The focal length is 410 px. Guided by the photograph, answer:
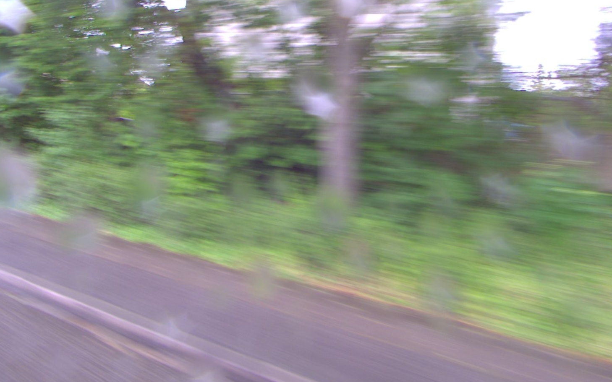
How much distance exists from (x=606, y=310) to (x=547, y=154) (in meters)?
3.21

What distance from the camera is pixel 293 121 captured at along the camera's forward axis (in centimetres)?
679

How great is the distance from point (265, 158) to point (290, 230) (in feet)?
7.28

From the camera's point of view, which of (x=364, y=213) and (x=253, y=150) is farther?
(x=253, y=150)

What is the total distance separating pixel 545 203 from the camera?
17.4 ft

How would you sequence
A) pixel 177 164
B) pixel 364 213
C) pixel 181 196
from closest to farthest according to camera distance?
pixel 364 213
pixel 181 196
pixel 177 164

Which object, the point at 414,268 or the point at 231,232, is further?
the point at 231,232

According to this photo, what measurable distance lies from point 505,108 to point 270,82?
4.93m

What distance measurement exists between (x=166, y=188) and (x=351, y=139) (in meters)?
3.48

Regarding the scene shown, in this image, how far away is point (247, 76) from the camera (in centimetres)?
863

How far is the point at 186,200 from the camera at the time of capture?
6751mm

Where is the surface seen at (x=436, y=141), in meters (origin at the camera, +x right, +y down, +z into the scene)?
(1.94, -0.72, 6.26)

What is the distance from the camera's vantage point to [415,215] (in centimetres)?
664

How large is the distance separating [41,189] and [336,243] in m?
6.04

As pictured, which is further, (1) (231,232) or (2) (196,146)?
(2) (196,146)

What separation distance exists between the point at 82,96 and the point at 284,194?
14.1 feet

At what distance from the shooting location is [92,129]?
355 inches

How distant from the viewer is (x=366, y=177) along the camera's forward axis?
7.00m

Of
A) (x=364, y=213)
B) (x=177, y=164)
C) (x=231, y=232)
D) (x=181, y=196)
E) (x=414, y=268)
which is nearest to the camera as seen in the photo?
(x=414, y=268)

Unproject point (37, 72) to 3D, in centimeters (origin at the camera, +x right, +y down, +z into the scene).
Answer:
(-550, -233, 820)

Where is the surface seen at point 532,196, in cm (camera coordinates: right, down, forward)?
(292, 6, 550)

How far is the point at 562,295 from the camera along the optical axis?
14.9 ft

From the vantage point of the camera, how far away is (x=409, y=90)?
19.9 ft
